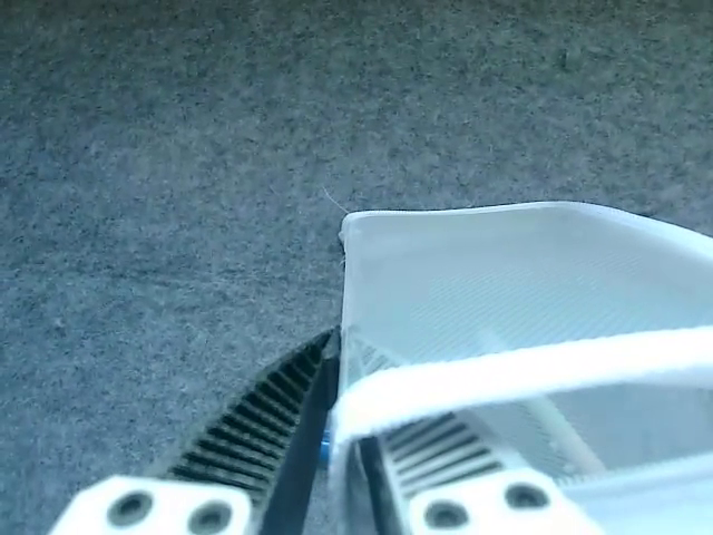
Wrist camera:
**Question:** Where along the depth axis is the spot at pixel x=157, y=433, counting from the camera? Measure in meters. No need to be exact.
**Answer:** 0.26 m from the camera.

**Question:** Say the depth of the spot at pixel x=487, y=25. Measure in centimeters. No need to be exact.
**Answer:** Roughly 32 cm.

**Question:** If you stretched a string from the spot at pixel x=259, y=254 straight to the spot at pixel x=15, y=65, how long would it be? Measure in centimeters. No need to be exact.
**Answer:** About 22 cm, straight-line.

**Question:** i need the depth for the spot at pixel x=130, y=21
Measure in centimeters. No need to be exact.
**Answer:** Estimated at 34 cm.

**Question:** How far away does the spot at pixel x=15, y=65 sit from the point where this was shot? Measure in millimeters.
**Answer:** Its depth is about 342 mm.

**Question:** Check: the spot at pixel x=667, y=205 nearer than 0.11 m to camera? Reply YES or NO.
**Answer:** NO

